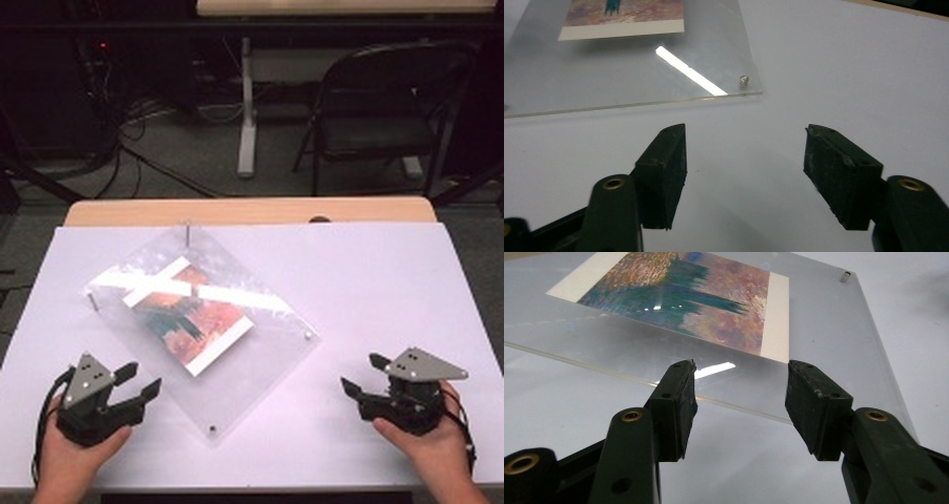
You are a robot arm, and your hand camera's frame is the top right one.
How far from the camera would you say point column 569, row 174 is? 16 centimeters.
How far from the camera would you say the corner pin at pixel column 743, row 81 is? 23 centimeters.
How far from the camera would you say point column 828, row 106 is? 21 centimeters.
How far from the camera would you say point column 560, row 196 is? 15 centimeters.
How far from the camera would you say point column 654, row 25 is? 25 centimeters.
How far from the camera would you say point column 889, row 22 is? 32 centimeters.
